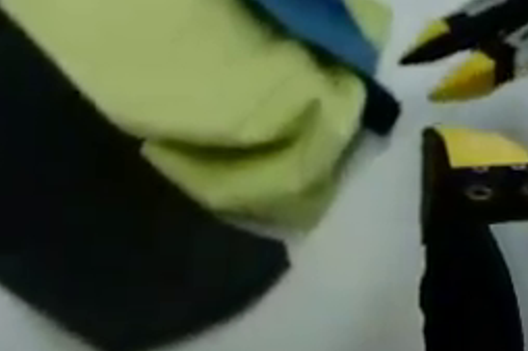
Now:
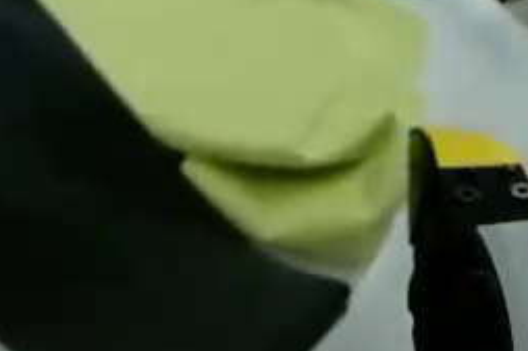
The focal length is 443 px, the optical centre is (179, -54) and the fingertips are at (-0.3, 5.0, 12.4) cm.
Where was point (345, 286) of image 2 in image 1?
[281, 243]
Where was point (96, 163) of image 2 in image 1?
[72, 150]
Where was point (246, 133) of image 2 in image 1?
[195, 121]
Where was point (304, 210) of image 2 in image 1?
[245, 182]
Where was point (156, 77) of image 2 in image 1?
[121, 80]
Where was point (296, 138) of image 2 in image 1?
[237, 122]
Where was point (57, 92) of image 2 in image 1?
[38, 98]
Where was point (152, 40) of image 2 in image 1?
[119, 50]
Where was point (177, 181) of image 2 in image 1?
[138, 162]
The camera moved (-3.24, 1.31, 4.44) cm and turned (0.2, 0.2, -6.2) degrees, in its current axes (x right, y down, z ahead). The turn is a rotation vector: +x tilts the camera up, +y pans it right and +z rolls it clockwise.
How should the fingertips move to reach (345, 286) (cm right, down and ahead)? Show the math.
In image 1: (281, 243)
Lens distortion: too large to triangulate
Estimated depth ≈ 12.4 cm
Right of the camera ≈ 6.4 cm
Down from the camera ≈ 13.1 cm
Offset = (right, down, depth) − fingertips = (6.4, 13.1, 12.4) − (-0.3, 5.0, 12.4) = (6.7, 8.1, 0.0) cm
Would the fingertips close on that exact spot? no
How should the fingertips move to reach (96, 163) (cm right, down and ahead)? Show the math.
In image 1: (72, 150)
Lens distortion: too large to triangulate
Estimated depth ≈ 14.7 cm
Right of the camera ≈ -3.1 cm
Down from the camera ≈ 8.0 cm
Offset = (right, down, depth) − fingertips = (-3.1, 8.0, 14.7) − (-0.3, 5.0, 12.4) = (-2.8, 3.0, 2.3) cm
Would the fingertips close on that exact spot? no
